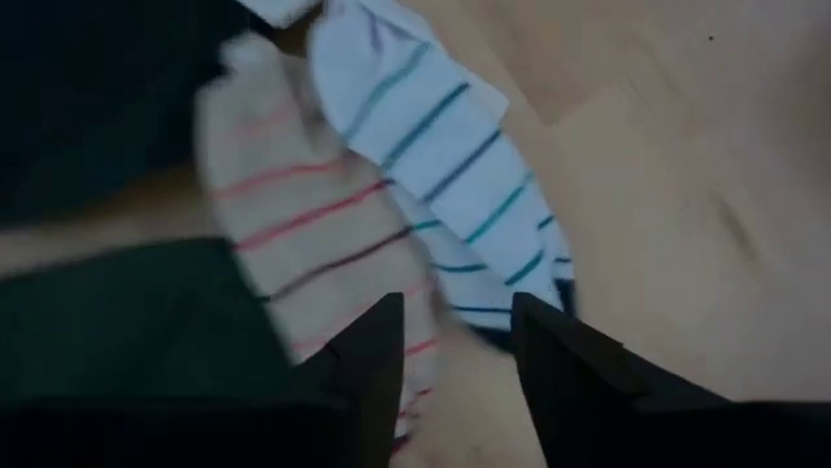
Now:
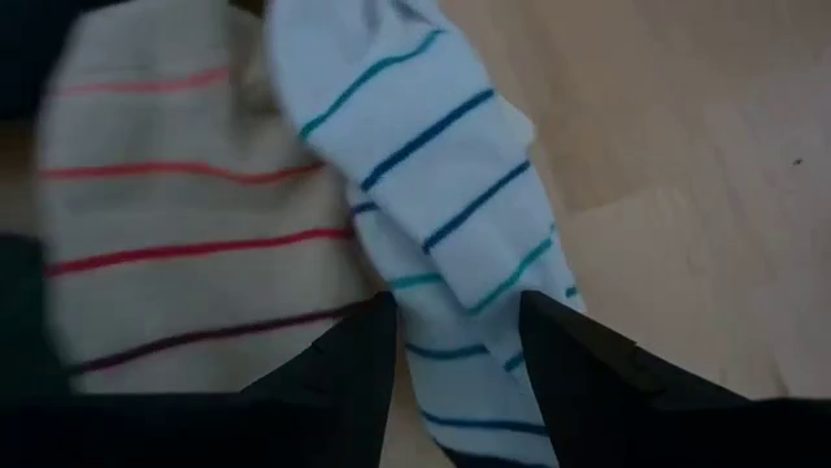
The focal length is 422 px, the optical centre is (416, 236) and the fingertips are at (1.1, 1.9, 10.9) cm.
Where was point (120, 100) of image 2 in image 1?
[240, 138]
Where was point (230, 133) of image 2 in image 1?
[304, 139]
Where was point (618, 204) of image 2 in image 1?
[580, 109]
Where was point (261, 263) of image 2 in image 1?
[345, 217]
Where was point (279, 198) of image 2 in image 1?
[344, 173]
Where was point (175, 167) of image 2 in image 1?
[281, 170]
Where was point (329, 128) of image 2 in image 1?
[360, 133]
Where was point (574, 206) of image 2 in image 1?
[549, 118]
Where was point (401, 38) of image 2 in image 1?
[398, 55]
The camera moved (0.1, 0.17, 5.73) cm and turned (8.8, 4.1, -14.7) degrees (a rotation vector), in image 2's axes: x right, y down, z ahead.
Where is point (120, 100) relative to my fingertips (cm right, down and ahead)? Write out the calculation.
In image 1: (240, 138)
Lens distortion: small
Corrected for the turn = (240, 138) rotated by (-8.8, -4.1, 14.7) degrees = (233, 157)
Shift in x = 233 - 120 = 113 px
Pixels from centre = 233 - 416 = -183 px
Depth = (focal length × move right - pixels from centre × move ahead) / shift = (422 × 0.1 - (-183) × 5.73) / 113 = (42.2 - (-1048.59)) / 113 = 1090.79 / 113 = 9.7 cm
Right of the camera = (x - centre x) × depth / focal length = (120 - 416) × 9.7 / 422 = -6.8 cm
Down from the camera = (y - centre y) × depth / focal length = (100 - 236) × 9.7 / 422 = -3.1 cm
Offset = (right, down, depth) - fingertips = (-6.8, -3.1, 9.7) - (1.1, 1.9, 10.9) = (-7.9, -5.0, -1.2) cm
Would closing now pinch that exact spot? no
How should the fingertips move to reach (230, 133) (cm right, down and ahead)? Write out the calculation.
In image 1: (304, 139)
Lens distortion: small
Corrected for the turn = (304, 139) rotated by (-8.8, -4.1, 14.7) degrees = (295, 175)
Shift in x = 295 - 230 = 65 px
Pixels from centre = 295 - 416 = -121 px
Depth = (focal length × move right - pixels from centre × move ahead) / shift = (422 × 0.1 - (-121) × 5.73) / 65 = (42.2 - (-693.33)) / 65 = 735.53 / 65 = 11.3 cm
Right of the camera = (x - centre x) × depth / focal length = (230 - 416) × 11.3 / 422 = -5.0 cm
Down from the camera = (y - centre y) × depth / focal length = (133 - 236) × 11.3 / 422 = -2.8 cm
Offset = (right, down, depth) - fingertips = (-5.0, -2.8, 11.3) - (1.1, 1.9, 10.9) = (-6.1, -4.7, 0.4) cm
Would closing now pinch that exact spot? no
